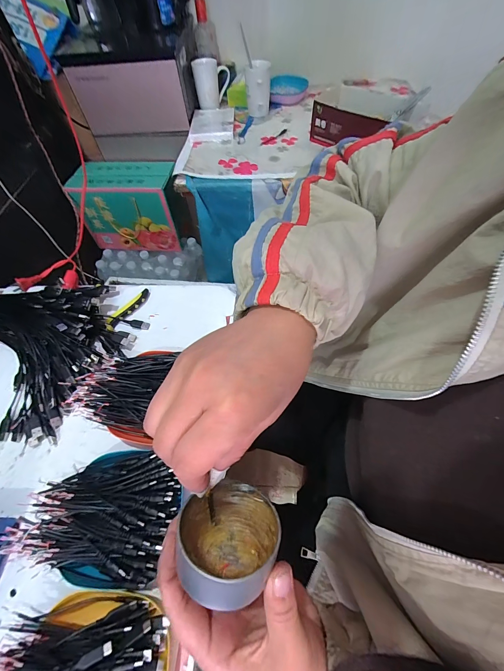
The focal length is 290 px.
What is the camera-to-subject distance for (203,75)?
0.854m

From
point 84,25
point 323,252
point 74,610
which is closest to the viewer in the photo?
point 323,252

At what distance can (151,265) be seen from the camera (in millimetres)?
1004

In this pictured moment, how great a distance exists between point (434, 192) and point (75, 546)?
1.548 ft

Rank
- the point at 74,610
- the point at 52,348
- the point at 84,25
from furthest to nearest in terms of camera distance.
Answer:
the point at 84,25, the point at 52,348, the point at 74,610

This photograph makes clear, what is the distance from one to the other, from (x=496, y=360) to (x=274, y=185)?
2.212ft

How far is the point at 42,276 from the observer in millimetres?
600

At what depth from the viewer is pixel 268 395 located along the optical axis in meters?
0.159

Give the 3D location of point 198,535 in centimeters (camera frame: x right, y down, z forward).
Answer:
(-3.5, 13.1, 18.9)

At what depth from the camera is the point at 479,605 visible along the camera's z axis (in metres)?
0.163

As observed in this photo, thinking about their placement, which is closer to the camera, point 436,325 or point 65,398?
point 436,325

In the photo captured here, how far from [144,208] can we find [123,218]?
0.095 meters

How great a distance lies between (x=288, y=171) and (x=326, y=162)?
0.512 meters

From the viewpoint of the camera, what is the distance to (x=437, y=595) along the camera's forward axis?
7.12 inches

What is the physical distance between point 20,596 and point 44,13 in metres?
1.331

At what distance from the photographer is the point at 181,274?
1030mm

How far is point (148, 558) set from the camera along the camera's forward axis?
0.983 feet

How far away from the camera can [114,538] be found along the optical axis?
1.017 ft

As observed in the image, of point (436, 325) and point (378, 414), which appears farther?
point (378, 414)

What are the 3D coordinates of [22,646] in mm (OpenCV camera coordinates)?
(-219, 296, 275)

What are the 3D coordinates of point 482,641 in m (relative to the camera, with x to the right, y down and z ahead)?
(0.126, 0.168, 0.158)

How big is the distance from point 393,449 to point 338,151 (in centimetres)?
28.6

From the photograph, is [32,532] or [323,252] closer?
[323,252]
